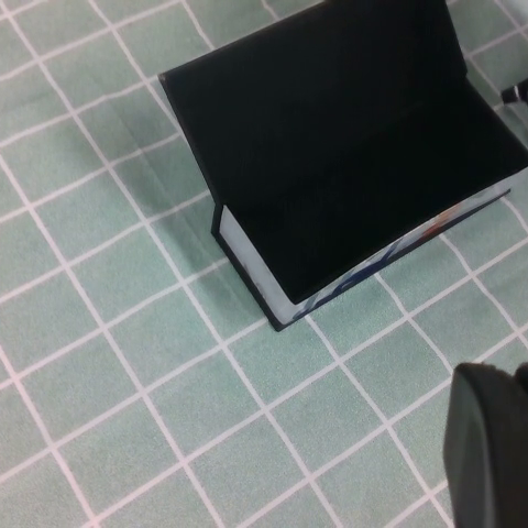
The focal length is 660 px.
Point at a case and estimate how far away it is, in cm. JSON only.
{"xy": [344, 154], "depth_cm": 33.7}
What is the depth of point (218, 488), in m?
0.312
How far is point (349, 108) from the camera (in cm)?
33.9
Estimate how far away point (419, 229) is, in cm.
34.1
